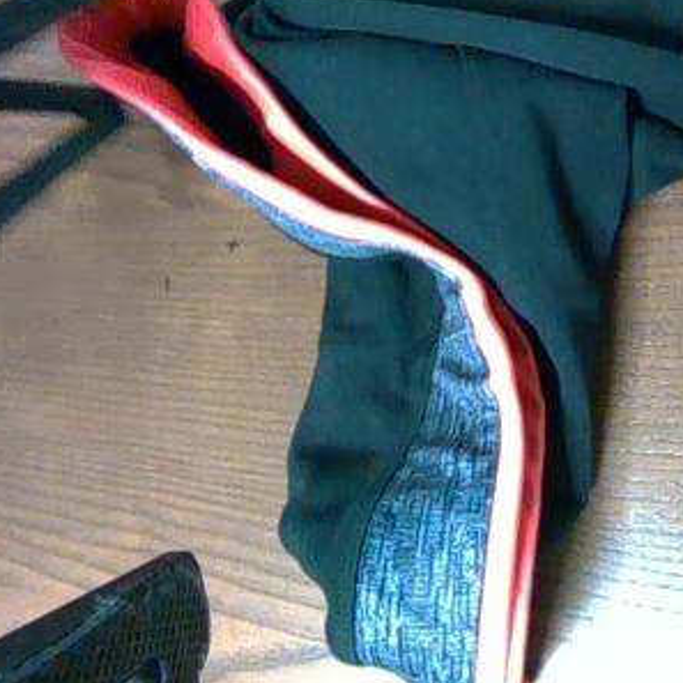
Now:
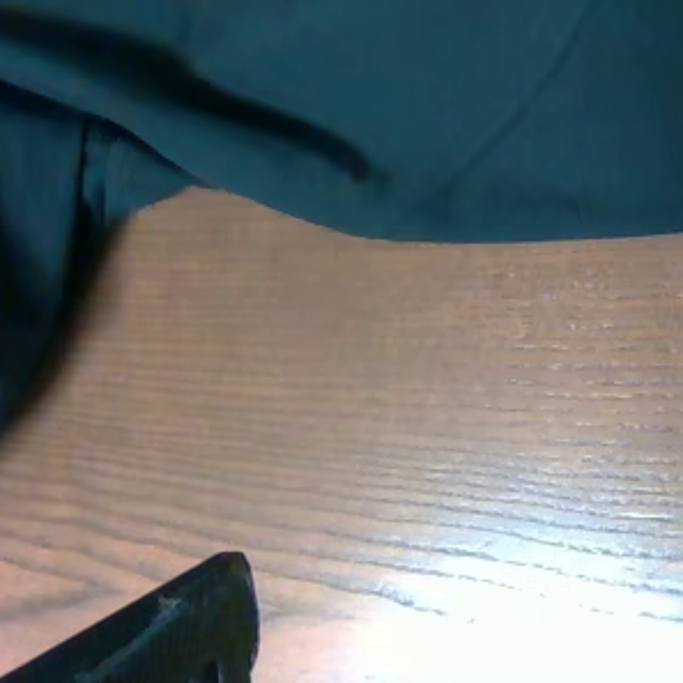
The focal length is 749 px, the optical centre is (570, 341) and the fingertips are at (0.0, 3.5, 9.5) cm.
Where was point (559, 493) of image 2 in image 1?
[615, 544]
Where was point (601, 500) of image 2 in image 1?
[653, 555]
